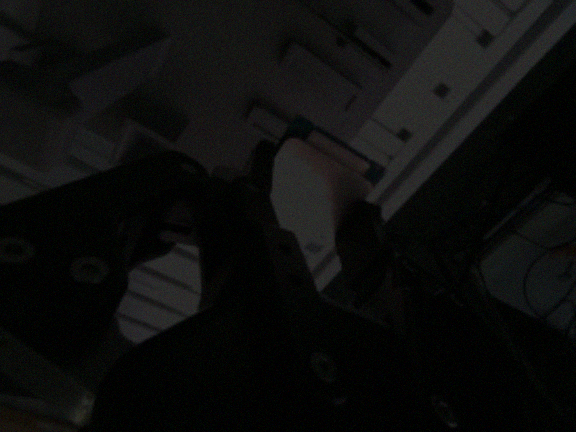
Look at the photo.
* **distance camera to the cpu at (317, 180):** 5.6 in.
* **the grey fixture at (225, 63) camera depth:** 9.4 in.
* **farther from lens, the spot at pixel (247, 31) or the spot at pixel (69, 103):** The spot at pixel (247, 31).
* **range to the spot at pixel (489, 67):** 9.6 in.
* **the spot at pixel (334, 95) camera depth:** 9.4 in.
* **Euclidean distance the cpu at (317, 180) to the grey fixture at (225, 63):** 5.5 in.
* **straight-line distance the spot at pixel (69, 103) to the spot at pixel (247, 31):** 5.5 in.
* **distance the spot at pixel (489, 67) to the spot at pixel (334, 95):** 4.3 in.
